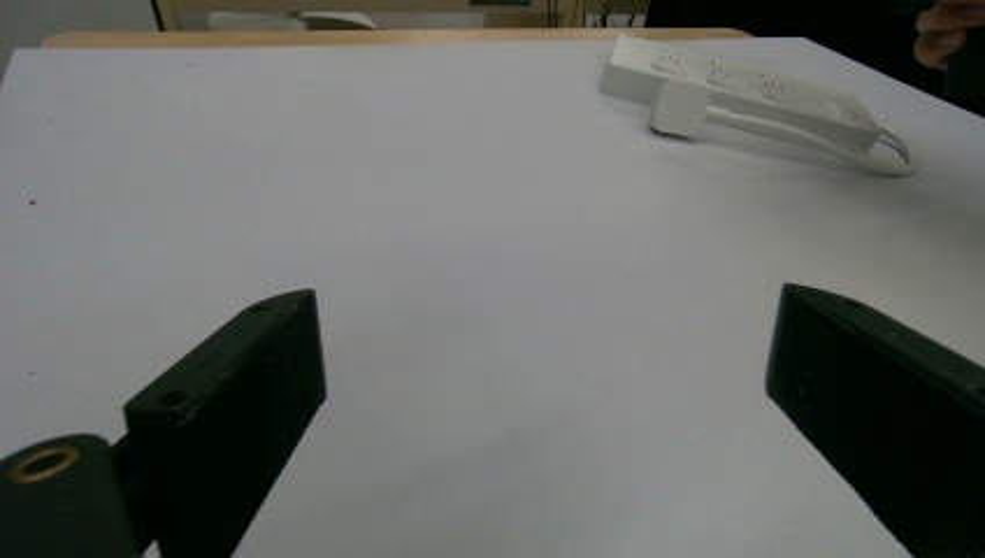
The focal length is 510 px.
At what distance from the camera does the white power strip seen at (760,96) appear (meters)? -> 0.394 m
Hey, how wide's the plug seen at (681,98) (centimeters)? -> 3.9 cm
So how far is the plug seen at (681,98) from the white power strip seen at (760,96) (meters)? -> 0.085 m
